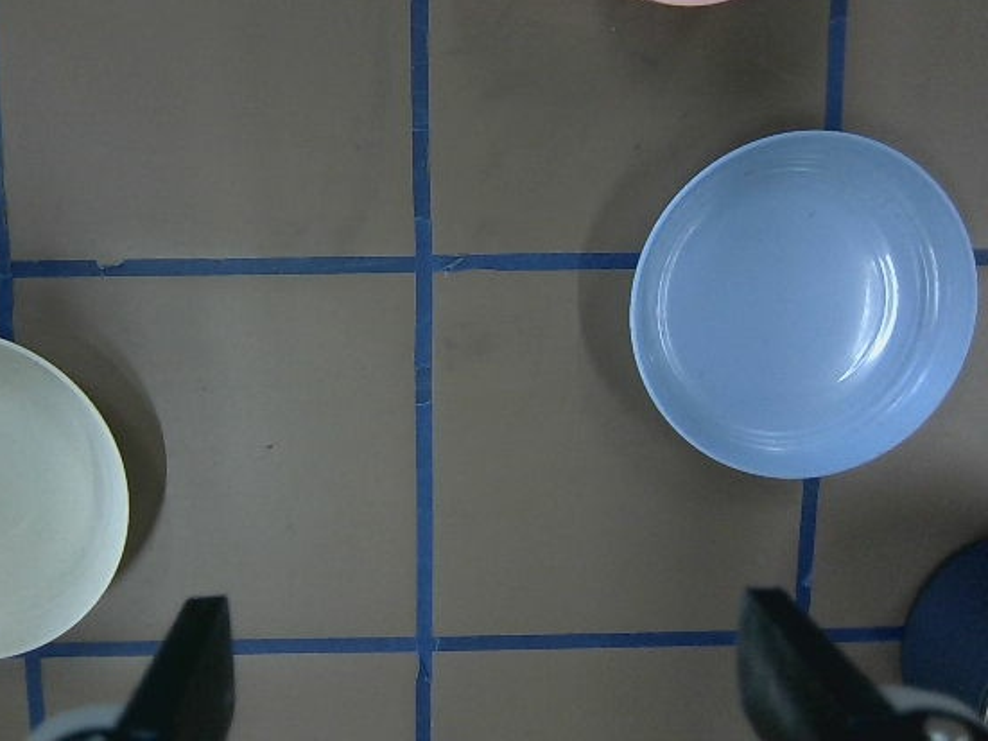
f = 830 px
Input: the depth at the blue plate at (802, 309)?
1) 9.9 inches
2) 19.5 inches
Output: 2
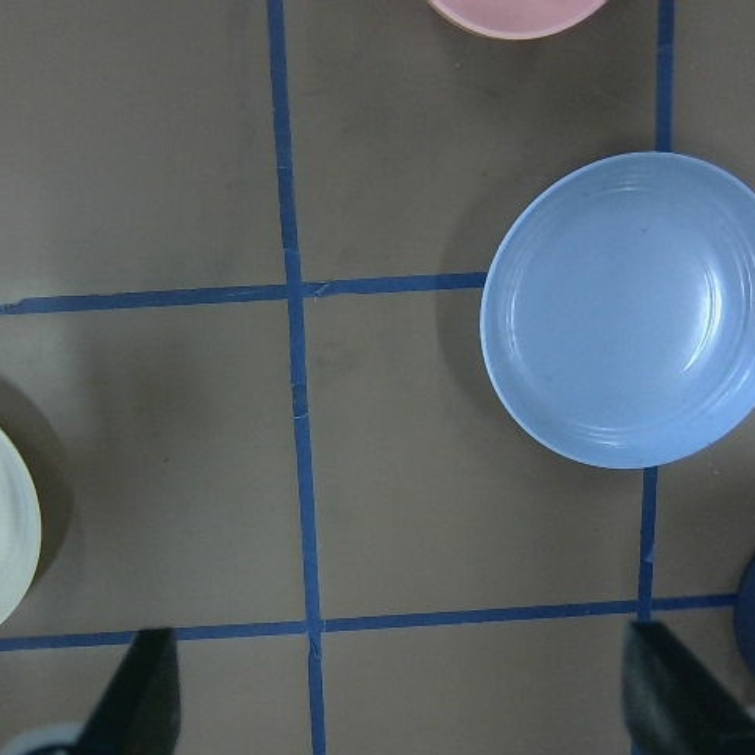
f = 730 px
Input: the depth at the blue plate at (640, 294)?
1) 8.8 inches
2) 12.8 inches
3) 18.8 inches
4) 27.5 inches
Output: 3
